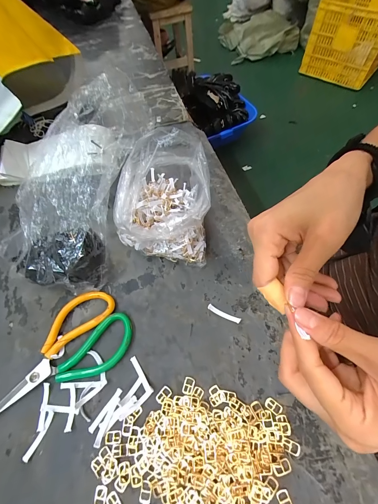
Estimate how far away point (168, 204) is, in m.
0.28
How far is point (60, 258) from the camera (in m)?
0.30
